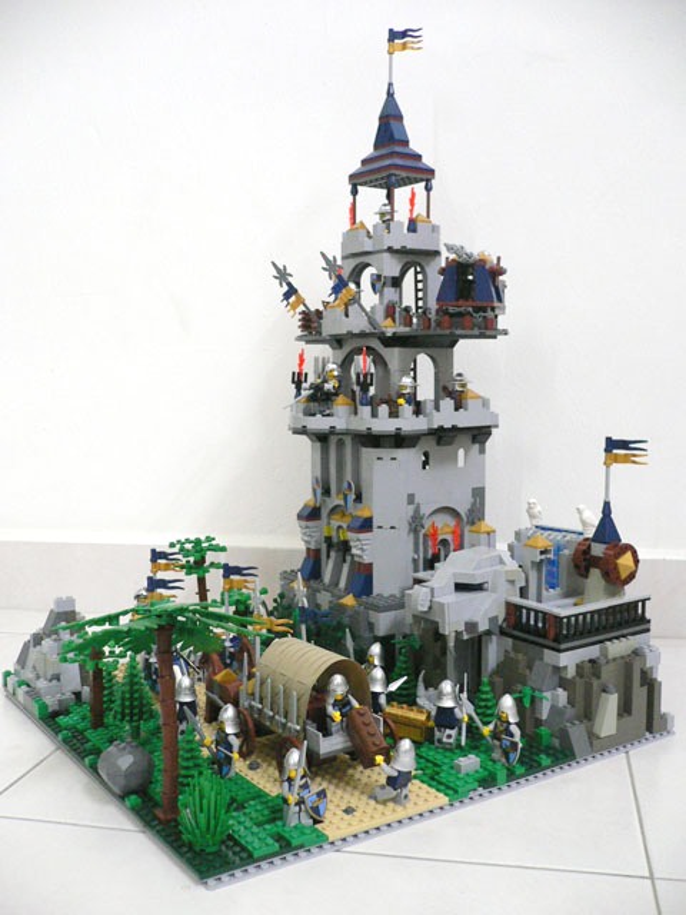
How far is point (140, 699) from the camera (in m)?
0.656
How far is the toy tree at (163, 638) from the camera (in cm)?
55.3
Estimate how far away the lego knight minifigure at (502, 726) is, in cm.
62.0
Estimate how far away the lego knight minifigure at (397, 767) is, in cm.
56.9
